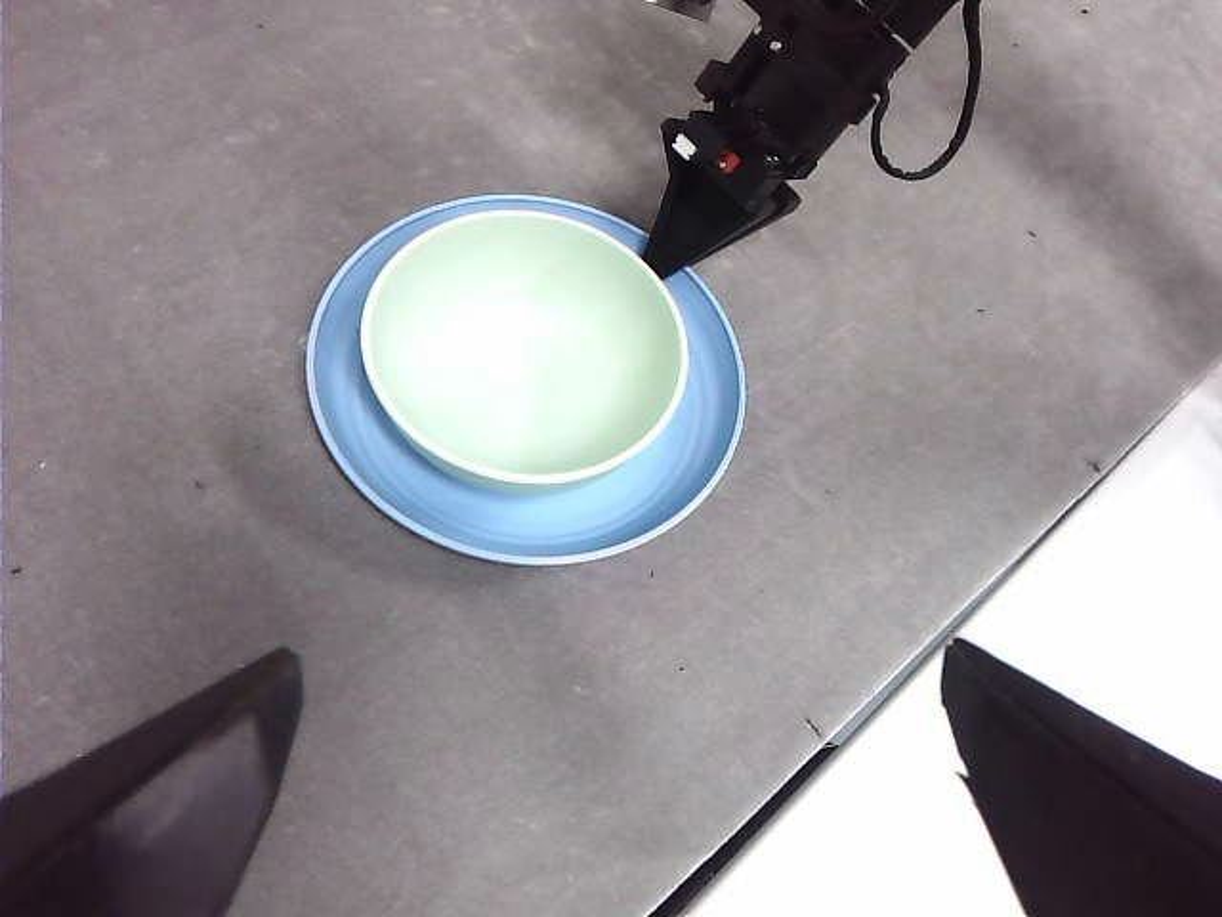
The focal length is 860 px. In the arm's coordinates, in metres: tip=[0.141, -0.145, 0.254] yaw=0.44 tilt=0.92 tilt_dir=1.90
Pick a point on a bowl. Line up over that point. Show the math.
Bowl: at (526, 342)
Spot straight below the gripper: (542, 873)
Gap right in the image ≈ -0.020 m
Gap up in the image ≈ 0.234 m
Image right, in the arm's axes = (cos(yaw), sin(yaw)) = (cos(0.44), sin(0.44)) = (0.905, 0.426)
Image up, in the arm's axes = (-sin(yaw), cos(yaw)) = (-0.426, 0.905)
Move = gap right × image right + gap up × image up = -0.020 × (0.905, 0.426) + 0.234 × (-0.426, 0.905) = (-0.118, 0.203) m
Target = tip + move = (0.141, -0.145) + (-0.118, 0.203) = (0.023, 0.058) m
Distance to move = √((-0.118)² + 0.203²) = 0.235 m
Lined up already (within 0.02 m)? 0.235 ≥ 0.02, so no
